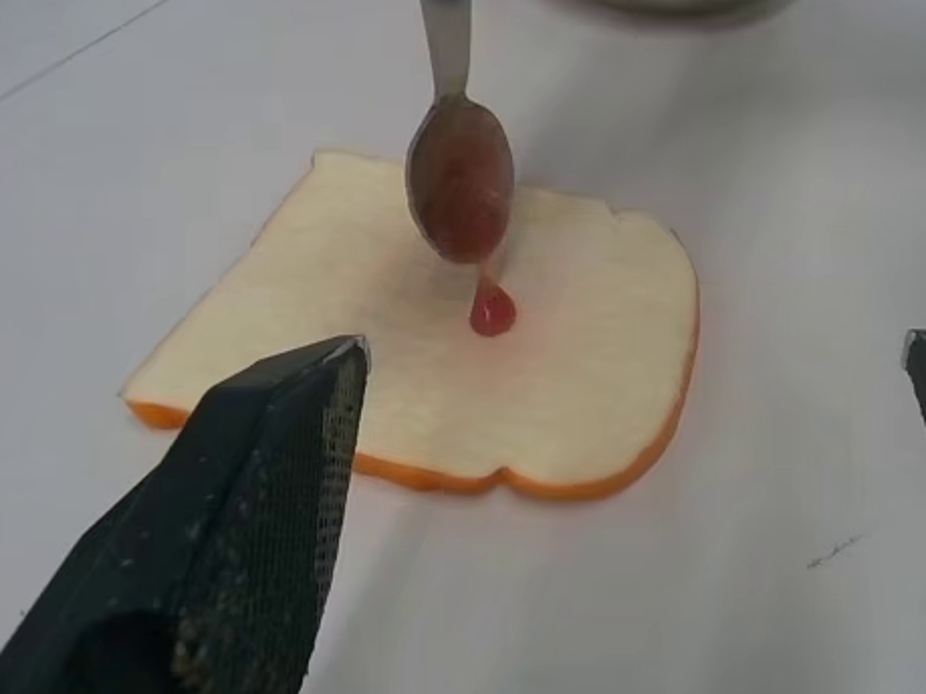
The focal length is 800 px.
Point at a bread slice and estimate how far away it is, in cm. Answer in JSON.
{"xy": [573, 348], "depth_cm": 20.7}
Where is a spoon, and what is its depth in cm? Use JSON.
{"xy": [458, 174], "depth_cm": 17.6}
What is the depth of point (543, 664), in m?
0.157
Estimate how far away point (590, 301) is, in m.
0.218
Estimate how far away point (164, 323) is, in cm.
22.7
